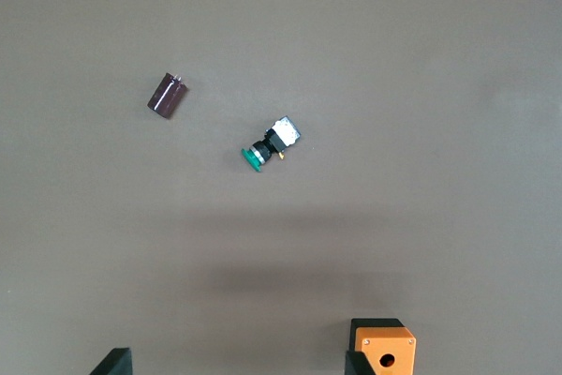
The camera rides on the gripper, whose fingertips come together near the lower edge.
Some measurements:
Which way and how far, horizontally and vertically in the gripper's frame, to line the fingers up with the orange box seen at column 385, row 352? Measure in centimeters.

right by 18.4 cm, then down by 15.8 cm

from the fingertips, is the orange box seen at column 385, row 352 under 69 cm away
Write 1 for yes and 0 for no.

1

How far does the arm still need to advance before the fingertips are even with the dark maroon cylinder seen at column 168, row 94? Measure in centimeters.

33.5 cm

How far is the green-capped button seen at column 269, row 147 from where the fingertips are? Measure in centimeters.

36.8 cm

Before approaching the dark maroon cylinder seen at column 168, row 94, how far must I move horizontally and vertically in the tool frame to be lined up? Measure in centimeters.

left by 11.4 cm, then up by 19.6 cm

